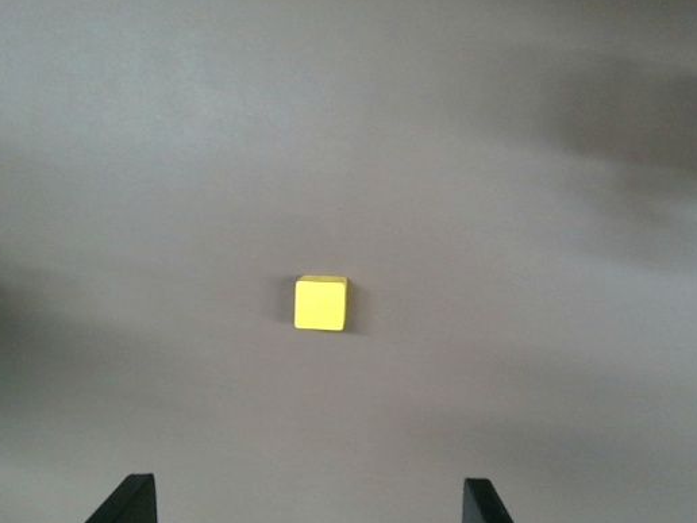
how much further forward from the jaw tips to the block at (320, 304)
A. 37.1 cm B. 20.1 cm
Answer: A
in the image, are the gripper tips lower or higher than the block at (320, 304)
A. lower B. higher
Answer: A
